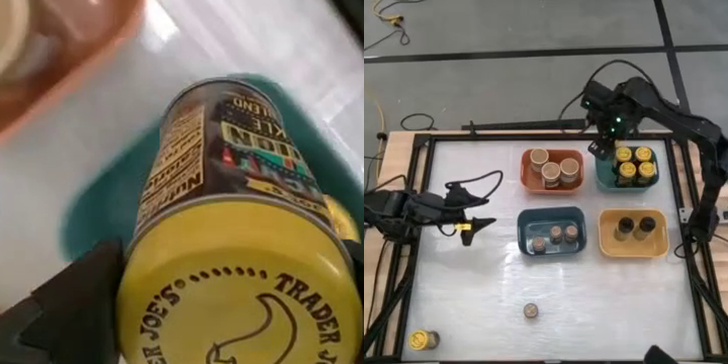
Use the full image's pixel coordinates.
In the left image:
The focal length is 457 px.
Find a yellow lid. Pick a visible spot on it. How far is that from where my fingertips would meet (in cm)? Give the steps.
Where the fingertips would meet: at (229, 257), depth ≈ 10.9 cm
Yellow lid: at (239, 311), depth ≈ 8.1 cm
Forward = object depth − fingertip depth = 8.1 − 10.9 = -2.8 cm
Right of the fingertips ≈ -0.1 cm
Down from the fingertips ≈ 0.5 cm
Distance = √(forward² + right² + down²) = √((-2.8)² + (-0.1)² + 0.5²) = 2.8 cm
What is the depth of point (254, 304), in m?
0.080
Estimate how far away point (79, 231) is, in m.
0.318
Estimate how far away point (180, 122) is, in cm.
14.1
